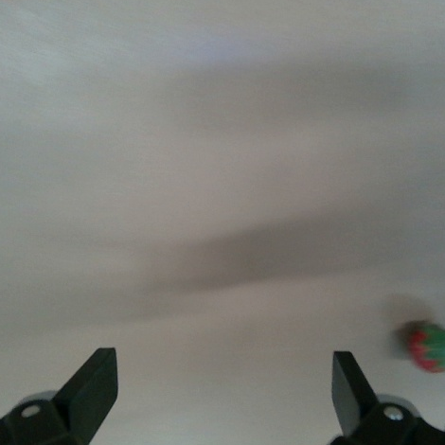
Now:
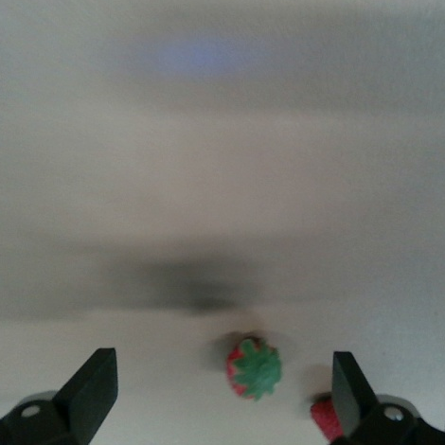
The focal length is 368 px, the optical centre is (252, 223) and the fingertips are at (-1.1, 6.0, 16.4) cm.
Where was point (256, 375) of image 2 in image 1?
[443, 350]
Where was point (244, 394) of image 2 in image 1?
[433, 368]
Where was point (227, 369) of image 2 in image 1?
[411, 349]
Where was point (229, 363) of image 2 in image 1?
[413, 343]
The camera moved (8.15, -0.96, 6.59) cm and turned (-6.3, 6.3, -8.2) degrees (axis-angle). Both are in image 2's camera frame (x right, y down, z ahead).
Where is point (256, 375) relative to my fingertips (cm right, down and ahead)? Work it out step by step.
Match in image 1: (443, 350)
Lens distortion: small
Corrected for the turn = (443, 350) rotated by (6.3, -6.3, 8.2) degrees = (374, 323)
Shift in x = 374 - 256 = 118 px
Pixels from centre = 374 - 252 = 122 px
Depth = (focal length * move right - pixels from centre * move ahead) / shift = (368 * 8.15 - 122 * 6.59) / 118 = (2999.2 - 803.98) / 118 = 2195.22 / 118 = 18.6 cm
Right of the camera = (x - centre x) * depth / focal length = (256 - 252) * 18.6 / 368 = 0.2 cm
Down from the camera = (y - centre y) * depth / focal length = (375 - 223) * 18.6 / 368 = 7.7 cm
Offset = (right, down, depth) - fingertips = (0.2, 7.7, 18.6) - (-1.1, 6.0, 16.4) = (1.3, 1.7, 2.2) cm
If I closed now, would that point be between the fingertips? no
